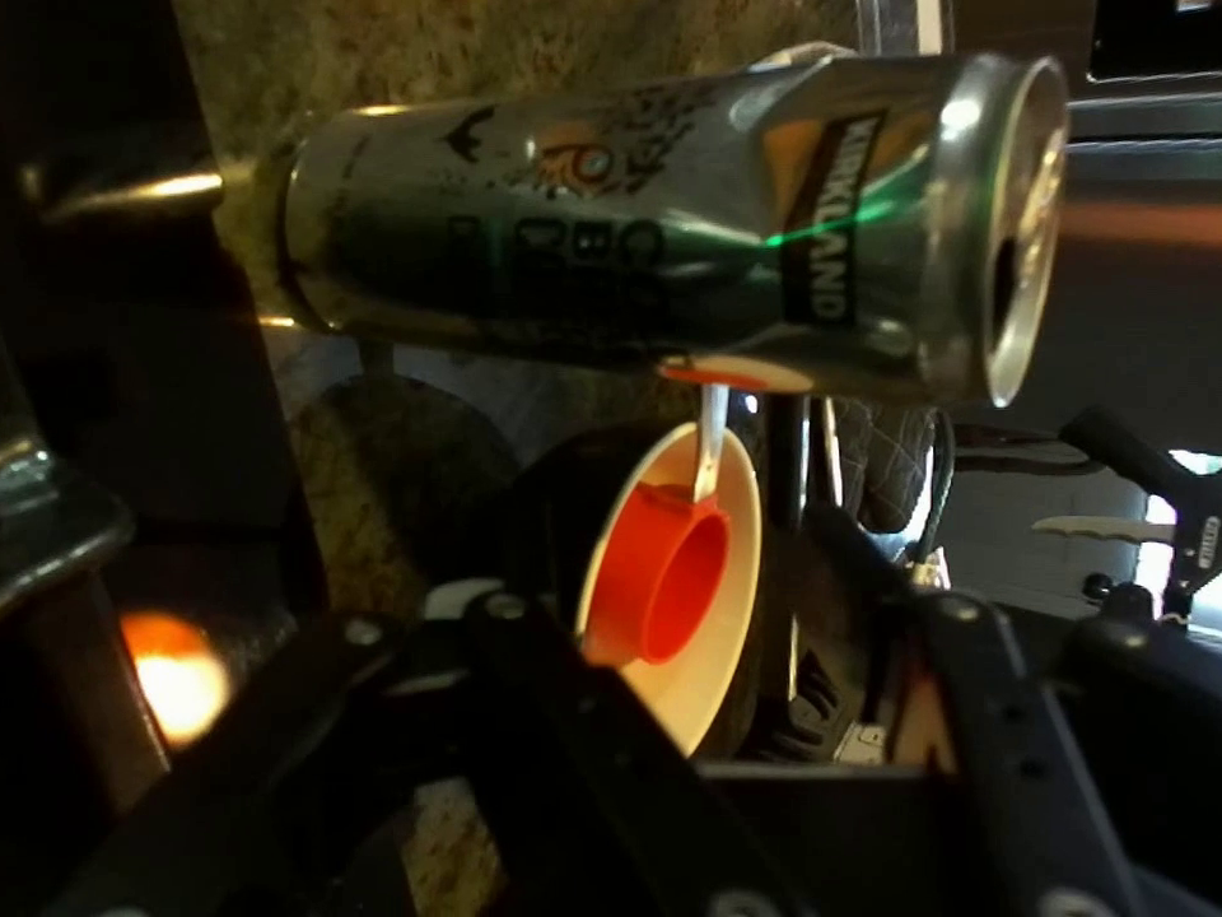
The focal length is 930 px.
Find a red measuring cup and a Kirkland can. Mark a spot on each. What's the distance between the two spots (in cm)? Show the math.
Red measuring cup: pixel (628, 572), depth ≈ 26.7 cm
Kirkland can: pixel (596, 241), depth ≈ 16.6 cm
Gap across the image ≈ 7.3 cm
Depth gap = 26.7 - 16.6 = 10.1 cm
Distance = √(gap across the image² + depth gap²) = √(7.3² + 10.1²) = 12.5 cm
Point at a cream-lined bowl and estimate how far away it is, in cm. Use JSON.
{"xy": [691, 696], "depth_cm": 30.3}
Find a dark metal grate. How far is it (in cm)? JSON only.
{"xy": [55, 508], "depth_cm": 14.0}
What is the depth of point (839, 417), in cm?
48.2
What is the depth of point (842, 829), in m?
0.087
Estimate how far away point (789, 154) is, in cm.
14.8
